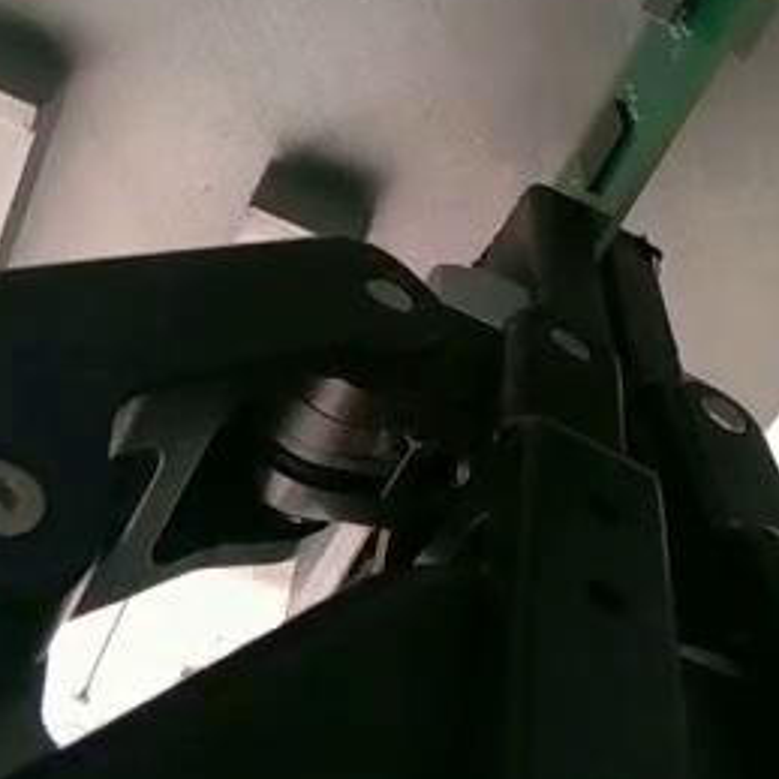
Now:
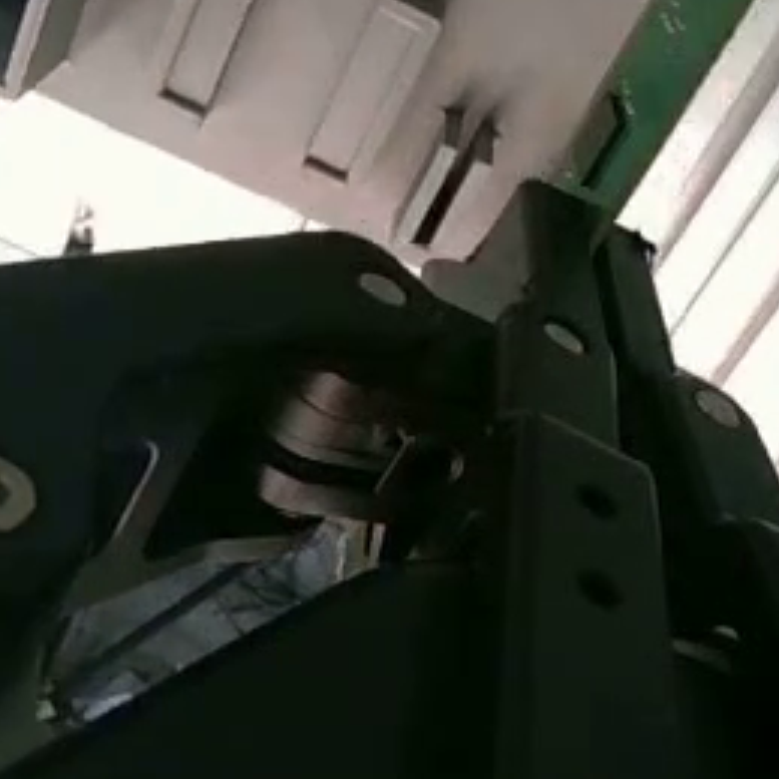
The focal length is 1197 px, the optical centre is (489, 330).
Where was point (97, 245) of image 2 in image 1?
out of view
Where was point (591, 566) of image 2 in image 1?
on the gripper
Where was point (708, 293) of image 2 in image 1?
out of view
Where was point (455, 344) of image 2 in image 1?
on the gripper
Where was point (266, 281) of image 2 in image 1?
on the gripper
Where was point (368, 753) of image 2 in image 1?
on the gripper
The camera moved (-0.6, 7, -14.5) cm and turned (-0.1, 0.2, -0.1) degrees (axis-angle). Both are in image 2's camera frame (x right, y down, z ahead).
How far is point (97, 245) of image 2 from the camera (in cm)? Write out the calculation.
In image 1: out of view, so can't triangulate
Depth by eye: about 36.9 cm
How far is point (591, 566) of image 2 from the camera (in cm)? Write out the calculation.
In image 1: it moves with the camera, so can't triangulate
Depth by eye: about 8.7 cm
